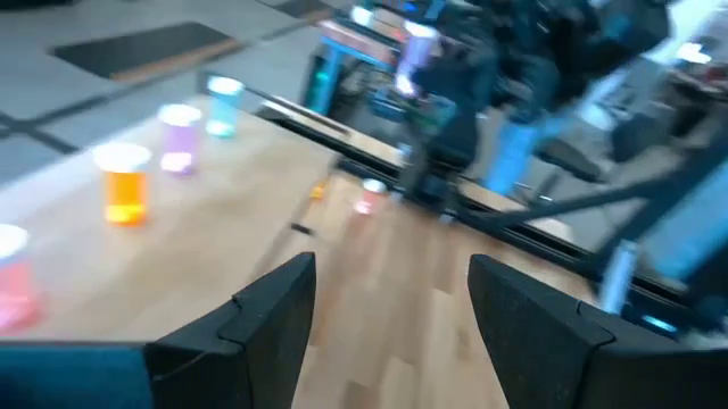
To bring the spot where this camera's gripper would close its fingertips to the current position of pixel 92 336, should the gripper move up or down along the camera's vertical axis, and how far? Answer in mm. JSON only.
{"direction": "down", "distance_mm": 59}

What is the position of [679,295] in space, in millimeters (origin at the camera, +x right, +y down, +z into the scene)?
(638, 180, 742)

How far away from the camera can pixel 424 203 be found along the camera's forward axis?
2.300ft

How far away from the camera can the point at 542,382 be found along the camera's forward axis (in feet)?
0.241

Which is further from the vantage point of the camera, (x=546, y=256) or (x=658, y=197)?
(x=546, y=256)

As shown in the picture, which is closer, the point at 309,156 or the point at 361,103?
the point at 309,156

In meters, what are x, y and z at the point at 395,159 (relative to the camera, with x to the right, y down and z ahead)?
(0.063, -0.104, 0.799)

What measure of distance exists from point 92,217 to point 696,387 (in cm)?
34.4

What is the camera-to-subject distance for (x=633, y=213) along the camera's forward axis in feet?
2.095

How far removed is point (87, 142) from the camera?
167.0 centimetres

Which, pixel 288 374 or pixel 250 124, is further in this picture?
pixel 250 124

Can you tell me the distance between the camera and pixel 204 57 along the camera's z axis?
8.999 feet

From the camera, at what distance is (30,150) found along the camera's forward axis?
1532 millimetres

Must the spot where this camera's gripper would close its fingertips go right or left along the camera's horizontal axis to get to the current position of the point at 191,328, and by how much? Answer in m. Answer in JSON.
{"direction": "left", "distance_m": 0.040}

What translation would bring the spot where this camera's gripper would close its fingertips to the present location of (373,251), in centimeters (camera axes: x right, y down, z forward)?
(0.1, 4.9, 46.6)

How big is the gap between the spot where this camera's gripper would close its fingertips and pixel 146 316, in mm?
207

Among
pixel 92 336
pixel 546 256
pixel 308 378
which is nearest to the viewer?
pixel 92 336

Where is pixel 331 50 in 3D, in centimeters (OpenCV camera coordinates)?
(-15.1, -68.6, 160.1)

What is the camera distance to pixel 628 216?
25.40 inches

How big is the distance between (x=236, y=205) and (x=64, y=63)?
250.8cm

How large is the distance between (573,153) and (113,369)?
238.9 cm

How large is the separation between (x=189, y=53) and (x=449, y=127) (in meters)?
2.704

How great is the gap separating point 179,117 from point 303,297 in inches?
11.37

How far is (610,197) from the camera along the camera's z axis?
62.7cm

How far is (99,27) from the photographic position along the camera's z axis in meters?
2.535

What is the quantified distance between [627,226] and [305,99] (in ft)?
6.297

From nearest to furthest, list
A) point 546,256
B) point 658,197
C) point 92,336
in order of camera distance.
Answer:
point 92,336 < point 658,197 < point 546,256
